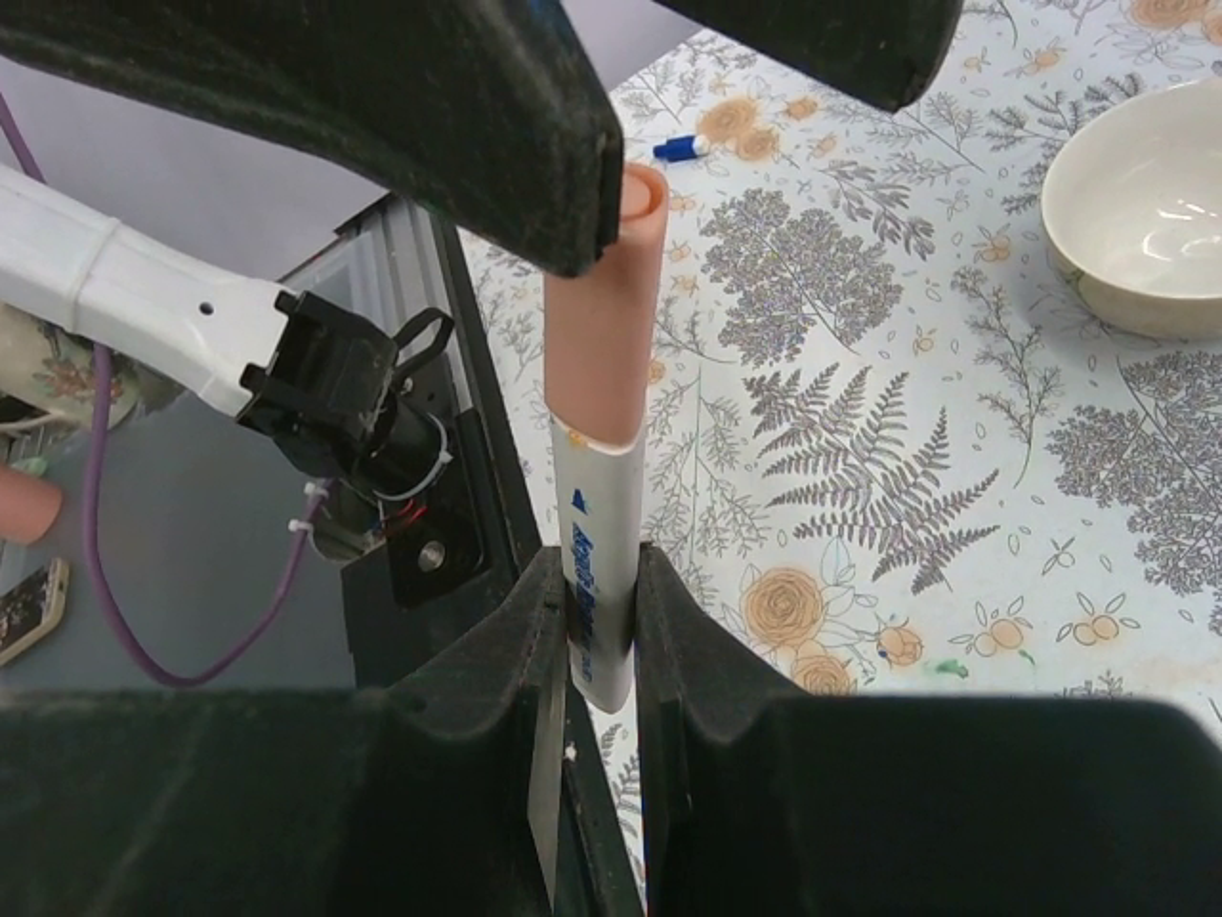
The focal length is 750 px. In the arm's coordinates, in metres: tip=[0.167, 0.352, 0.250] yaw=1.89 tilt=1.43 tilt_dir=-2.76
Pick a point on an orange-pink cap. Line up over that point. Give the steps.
Orange-pink cap: pixel (604, 316)
Where the gripper would land: (835, 757)
Gap right in the picture ~ 0.035 m (as if seen from straight overhead; perspective puts the point's pixel left of the landing spot)
Gap up in the picture ~ -0.007 m (as if seen from straight overhead; perspective puts the point's pixel above the landing spot)
Picture right, in the arm's axes = (cos(yaw), sin(yaw)) = (cos(1.89), sin(1.89)) = (-0.314, 0.949)
Picture up, in the arm's axes = (-sin(yaw), cos(yaw)) = (-0.949, -0.314)
Move = gap right * picture right + gap up * picture up = 0.035 * (-0.314, 0.949) + (-0.007) * (-0.949, -0.314) = (-0.004, 0.035) m
Target = tip + move = (0.167, 0.352) + (-0.004, 0.035) = (0.163, 0.387) m
Distance to move = sqrt((-0.004)**2 + 0.035**2) = 0.035 m
Lined up before the move (within 0.02 m)? 0.035 >= 0.02, so no
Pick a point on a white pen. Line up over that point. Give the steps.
White pen: pixel (596, 488)
Where the gripper would land: (835, 757)
Gap right in the picture ~ 0.022 m (as if seen from straight overhead; perspective puts the point's pixel left of the landing spot)
Gap up in the picture ~ -0.013 m (as if seen from straight overhead; perspective puts the point's pixel above the landing spot)
Picture right, in the arm's axes = (cos(yaw), sin(yaw)) = (cos(1.89), sin(1.89)) = (-0.314, 0.949)
Picture up, in the arm's axes = (-sin(yaw), cos(yaw)) = (-0.949, -0.314)
Move = gap right * picture right + gap up * picture up = 0.022 * (-0.314, 0.949) + (-0.013) * (-0.949, -0.314) = (0.005, 0.025) m
Target = tip + move = (0.167, 0.352) + (0.005, 0.025) = (0.172, 0.377) m
Distance to move = sqrt(0.005**2 + 0.025**2) = 0.025 m
Lined up before the move (within 0.02 m)? 0.025 >= 0.02, so no
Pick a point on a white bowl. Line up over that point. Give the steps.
White bowl: pixel (1146, 201)
Where the gripper would land: (835, 757)
Gap right in the picture ~ 0.188 m
Gap up in the picture ~ 0.228 m
Picture right, in the arm's axes = (cos(yaw), sin(yaw)) = (cos(1.89), sin(1.89)) = (-0.314, 0.949)
Picture up, in the arm's axes = (-sin(yaw), cos(yaw)) = (-0.949, -0.314)
Move = gap right * picture right + gap up * picture up = 0.188 * (-0.314, 0.949) + 0.228 * (-0.949, -0.314) = (-0.275, 0.107) m
Target = tip + move = (0.167, 0.352) + (-0.275, 0.107) = (-0.108, 0.459) m
Distance to move = sqrt((-0.275)**2 + 0.107**2) = 0.295 m
Lined up before the move (within 0.02 m)? 0.295 >= 0.02, so no
